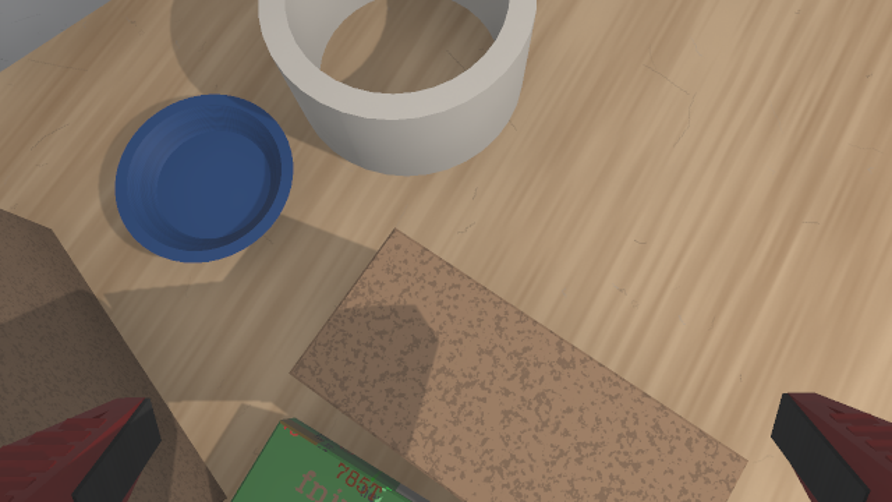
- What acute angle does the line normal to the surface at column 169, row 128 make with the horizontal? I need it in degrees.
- About 39°.
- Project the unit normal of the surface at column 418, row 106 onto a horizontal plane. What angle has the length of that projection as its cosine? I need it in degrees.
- About 90°.
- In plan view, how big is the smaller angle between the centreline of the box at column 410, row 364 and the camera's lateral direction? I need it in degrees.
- About 34°.
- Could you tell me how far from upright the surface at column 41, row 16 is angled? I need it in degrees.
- About 0°.
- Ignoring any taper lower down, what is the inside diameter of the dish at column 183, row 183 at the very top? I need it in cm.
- About 6 centimeters.
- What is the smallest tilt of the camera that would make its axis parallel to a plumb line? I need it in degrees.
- About 14°.
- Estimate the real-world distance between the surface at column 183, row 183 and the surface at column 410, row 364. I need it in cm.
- About 13 centimeters.
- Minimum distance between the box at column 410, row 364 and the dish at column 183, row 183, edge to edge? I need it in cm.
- About 5 centimeters.
